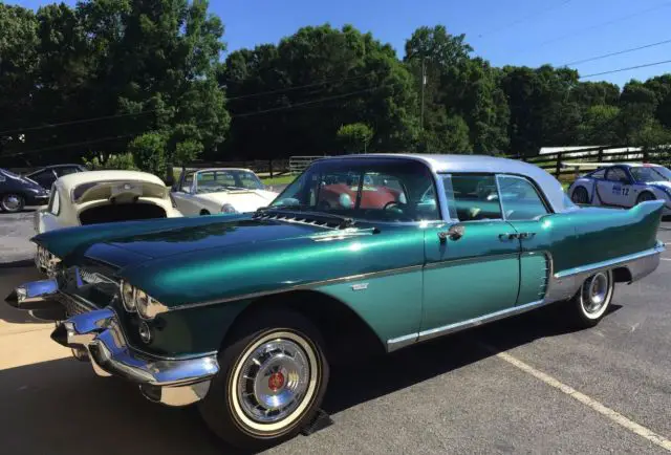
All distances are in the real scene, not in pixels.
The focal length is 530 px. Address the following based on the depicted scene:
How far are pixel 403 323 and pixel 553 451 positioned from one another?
1061 mm

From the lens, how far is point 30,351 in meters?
4.34

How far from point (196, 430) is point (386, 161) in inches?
88.8

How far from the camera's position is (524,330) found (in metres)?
4.98

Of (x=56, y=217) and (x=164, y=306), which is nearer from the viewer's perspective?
(x=164, y=306)

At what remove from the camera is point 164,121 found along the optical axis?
41656 millimetres

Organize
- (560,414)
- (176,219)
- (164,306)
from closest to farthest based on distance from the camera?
1. (164,306)
2. (560,414)
3. (176,219)

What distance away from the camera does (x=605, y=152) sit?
2706 centimetres

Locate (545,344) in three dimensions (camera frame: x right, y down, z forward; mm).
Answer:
(1813, 1008, 4609)

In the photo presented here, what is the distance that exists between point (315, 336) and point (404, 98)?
179 feet

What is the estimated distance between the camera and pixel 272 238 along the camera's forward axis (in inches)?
127

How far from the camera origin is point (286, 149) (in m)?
58.9

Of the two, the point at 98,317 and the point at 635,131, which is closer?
the point at 98,317

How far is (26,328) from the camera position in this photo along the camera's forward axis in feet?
16.3

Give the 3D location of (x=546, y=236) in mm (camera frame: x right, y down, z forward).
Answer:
(1669, 70, 4223)

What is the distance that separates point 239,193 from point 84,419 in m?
6.30

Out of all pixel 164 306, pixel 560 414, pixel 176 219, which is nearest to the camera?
pixel 164 306

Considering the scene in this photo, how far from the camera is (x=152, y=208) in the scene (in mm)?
6926

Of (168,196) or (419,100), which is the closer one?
(168,196)

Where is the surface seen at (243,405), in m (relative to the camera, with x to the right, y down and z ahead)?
(-0.48, 0.93, 2.80)

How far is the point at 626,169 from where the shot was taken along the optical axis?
566 inches

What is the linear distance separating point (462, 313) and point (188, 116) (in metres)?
43.6

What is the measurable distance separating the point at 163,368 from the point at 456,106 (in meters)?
74.3
